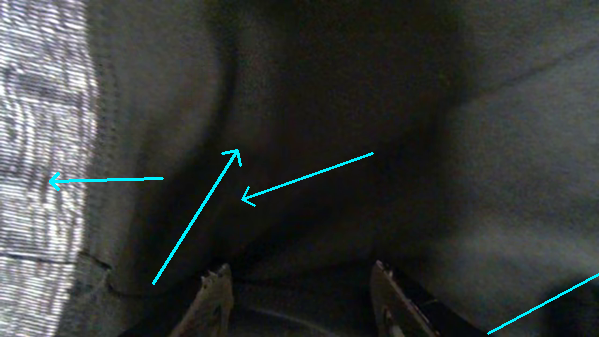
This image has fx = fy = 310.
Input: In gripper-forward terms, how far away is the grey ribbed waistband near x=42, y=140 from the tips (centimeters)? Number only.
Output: 1.2
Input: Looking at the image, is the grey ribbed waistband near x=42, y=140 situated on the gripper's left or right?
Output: left
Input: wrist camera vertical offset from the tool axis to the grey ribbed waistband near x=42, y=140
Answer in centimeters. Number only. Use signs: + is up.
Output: +4.1
